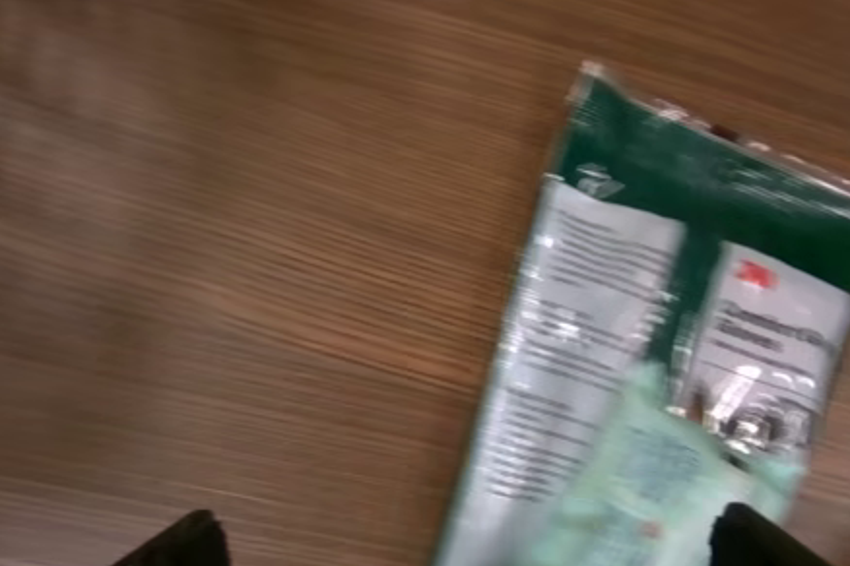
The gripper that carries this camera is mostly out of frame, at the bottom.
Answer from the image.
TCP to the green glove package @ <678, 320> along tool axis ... 0.142m
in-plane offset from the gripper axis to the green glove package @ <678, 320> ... 0.078m right and 0.032m down
